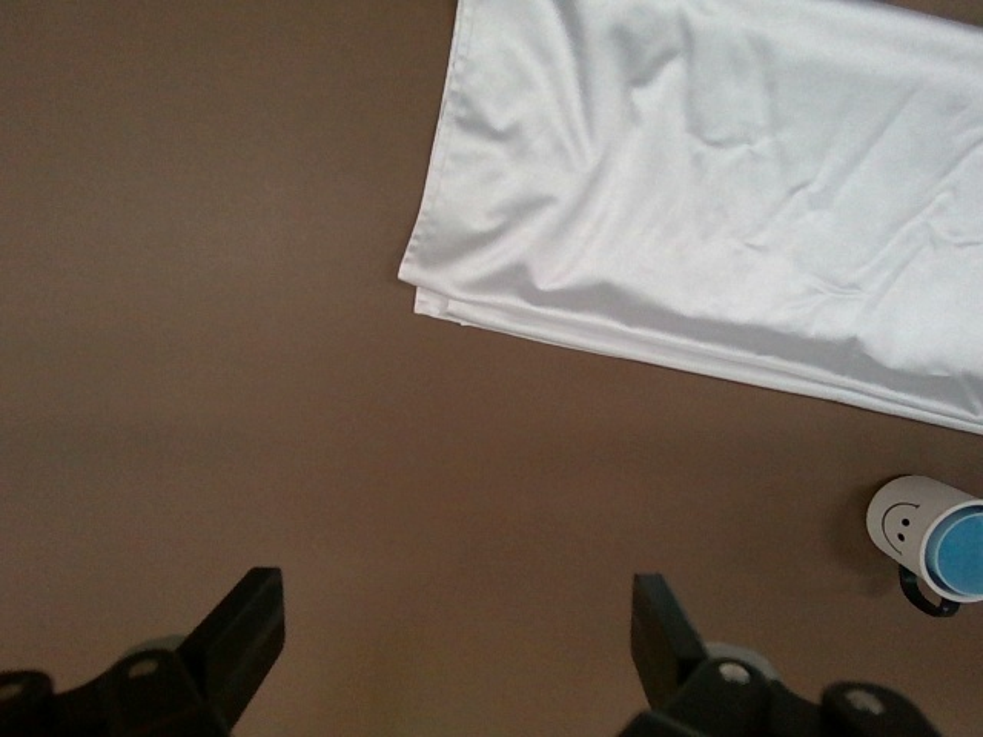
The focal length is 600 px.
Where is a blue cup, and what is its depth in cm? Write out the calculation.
Pixel: (954, 551)
Edge pixels: (953, 515), (953, 591)
Span in pixels = 591 − 515 = 76 px
Real span ≈ 6.8 cm
Distance = focal length × real span ÷ span in pixels = 600 × 6.8 ÷ 76 = 53.7 cm
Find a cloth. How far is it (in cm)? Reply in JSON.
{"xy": [718, 188], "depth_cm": 54.7}
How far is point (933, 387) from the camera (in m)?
0.574
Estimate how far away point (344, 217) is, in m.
0.549
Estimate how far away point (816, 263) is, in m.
0.558
